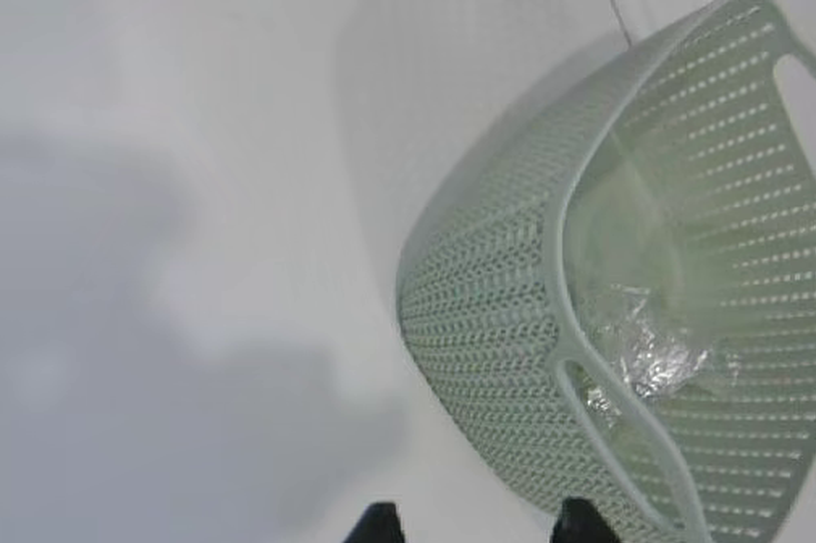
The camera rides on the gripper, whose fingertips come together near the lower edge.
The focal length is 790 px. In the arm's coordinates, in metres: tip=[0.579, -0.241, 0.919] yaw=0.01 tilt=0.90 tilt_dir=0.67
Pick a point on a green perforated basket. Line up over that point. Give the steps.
Green perforated basket: pixel (496, 307)
Spot straight below the gripper: (118, 482)
Offset right in the picture ≈ 0.079 m
Offset up in the picture ≈ 0.048 m
Picture right, in the arm's axes = (cos(yaw), sin(yaw)) = (cos(0.01), sin(0.01)) = (1.000, 0.010)
Picture up, in the arm's axes = (-sin(yaw), cos(yaw)) = (-0.010, 1.000)
Move = offset right × picture right + offset up × picture up = 0.079 × (1.000, 0.010) + 0.048 × (-0.010, 1.000) = (0.079, 0.049) m
Target = tip + move = (0.579, -0.241) + (0.079, 0.049) = (0.658, -0.192) m
Length of the move = √(0.079² + 0.049²) = 0.093 m
Lined up already (within 0.02 m)? 0.093 ≥ 0.02, so no
